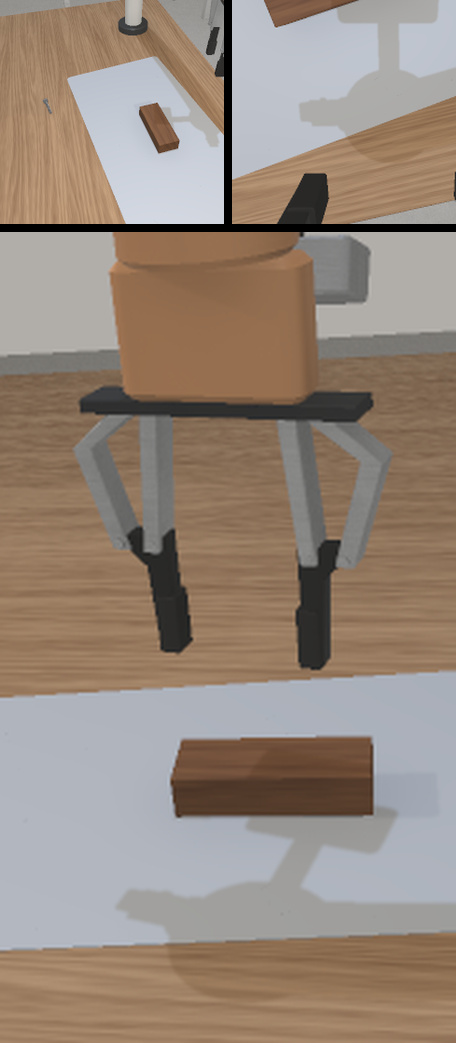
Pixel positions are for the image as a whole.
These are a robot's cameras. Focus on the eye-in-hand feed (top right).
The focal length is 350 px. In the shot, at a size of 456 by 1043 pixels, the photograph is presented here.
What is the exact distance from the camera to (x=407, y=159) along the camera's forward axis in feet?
0.956

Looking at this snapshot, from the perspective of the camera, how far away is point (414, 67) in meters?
0.266

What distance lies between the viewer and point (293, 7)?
23.8 cm

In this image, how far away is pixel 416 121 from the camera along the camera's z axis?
0.918 feet

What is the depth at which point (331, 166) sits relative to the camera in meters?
0.302
